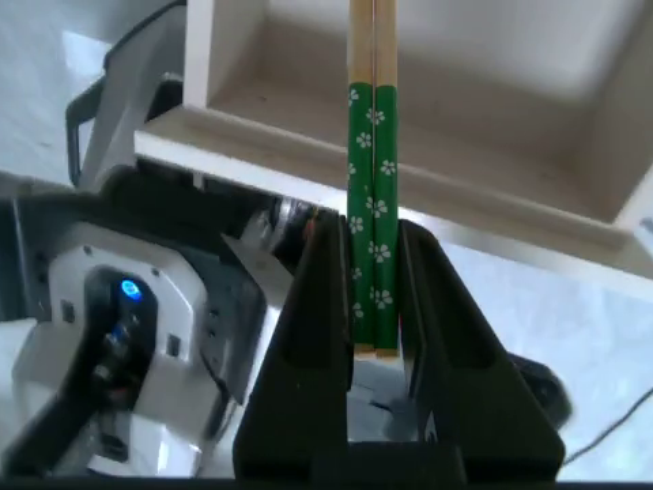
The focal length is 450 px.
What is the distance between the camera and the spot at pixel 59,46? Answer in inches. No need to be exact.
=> 33 inches
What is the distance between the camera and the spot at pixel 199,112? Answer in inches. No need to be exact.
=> 13 inches
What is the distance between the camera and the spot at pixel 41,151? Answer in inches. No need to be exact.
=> 40 inches
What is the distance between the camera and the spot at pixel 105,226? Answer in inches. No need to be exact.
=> 15 inches
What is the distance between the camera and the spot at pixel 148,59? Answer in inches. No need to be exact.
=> 23 inches
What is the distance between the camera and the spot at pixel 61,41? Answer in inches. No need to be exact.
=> 33 inches
